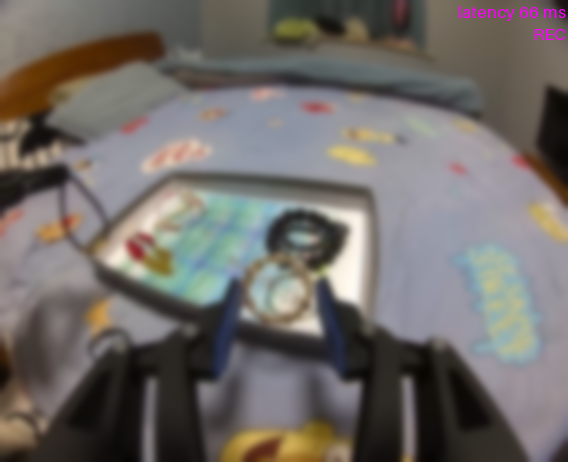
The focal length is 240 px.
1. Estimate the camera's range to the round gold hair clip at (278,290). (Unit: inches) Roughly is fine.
8
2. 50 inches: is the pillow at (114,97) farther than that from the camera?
Nope
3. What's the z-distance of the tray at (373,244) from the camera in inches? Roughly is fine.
8
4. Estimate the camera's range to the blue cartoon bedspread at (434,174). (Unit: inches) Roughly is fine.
14
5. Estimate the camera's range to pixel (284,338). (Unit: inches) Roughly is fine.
6
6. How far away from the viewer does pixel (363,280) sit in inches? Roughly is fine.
8
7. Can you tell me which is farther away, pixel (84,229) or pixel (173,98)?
pixel (173,98)
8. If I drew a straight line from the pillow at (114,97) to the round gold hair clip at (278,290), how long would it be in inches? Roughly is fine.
43
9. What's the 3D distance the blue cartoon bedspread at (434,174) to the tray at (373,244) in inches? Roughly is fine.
10
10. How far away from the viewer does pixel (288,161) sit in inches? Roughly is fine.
16
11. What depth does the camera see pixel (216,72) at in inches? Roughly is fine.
40
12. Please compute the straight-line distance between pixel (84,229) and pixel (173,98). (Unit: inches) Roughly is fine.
37
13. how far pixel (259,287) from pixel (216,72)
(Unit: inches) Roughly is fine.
50
